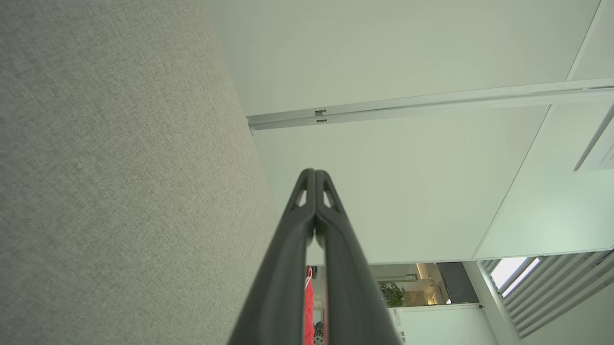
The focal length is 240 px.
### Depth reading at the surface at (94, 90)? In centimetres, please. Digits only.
14.0

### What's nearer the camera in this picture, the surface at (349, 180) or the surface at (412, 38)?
surface at (412, 38)

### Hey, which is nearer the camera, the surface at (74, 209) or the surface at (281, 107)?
surface at (74, 209)

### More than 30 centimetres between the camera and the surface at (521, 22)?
Yes

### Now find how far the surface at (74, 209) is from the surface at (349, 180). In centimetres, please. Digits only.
80.4

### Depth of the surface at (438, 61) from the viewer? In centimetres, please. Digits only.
62.1

